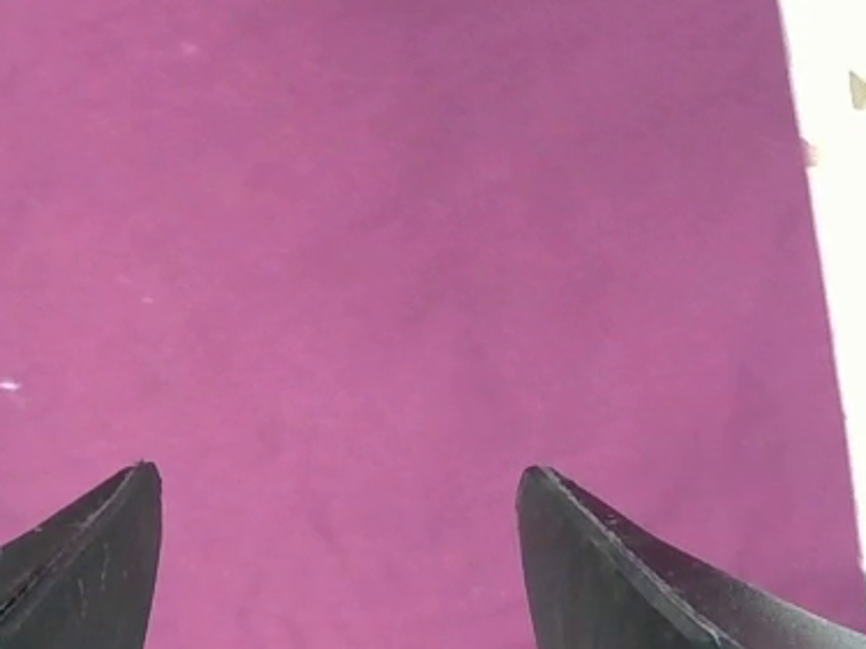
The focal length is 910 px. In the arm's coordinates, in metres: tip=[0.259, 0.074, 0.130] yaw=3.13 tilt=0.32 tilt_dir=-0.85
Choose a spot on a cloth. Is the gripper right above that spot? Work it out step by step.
Cloth: pixel (324, 162)
Going straight down, the gripper lands at: (440, 177)
Offset right in the picture ≈ -0.032 m
Offset up in the picture ≈ 0.002 m
Picture right, in the arm's axes = (cos(yaw), sin(yaw)) = (cos(3.13), sin(3.13)) = (-1.000, 0.012)
Picture up, in the arm's axes = (-sin(yaw), cos(yaw)) = (-0.012, -1.000)
Move = offset right * picture right + offset up * picture up = -0.032 * (-1.000, 0.012) + 0.002 * (-0.012, -1.000) = (0.032, -0.002) m
Goal = tip + move = (0.259, 0.074) + (0.032, -0.002) = (0.291, 0.072) m
Distance to move = sqrt(0.032^2 + (-0.002)^2) = 0.032 m
Lined up (within 0.02 m)? 0.032 >= 0.02, so no
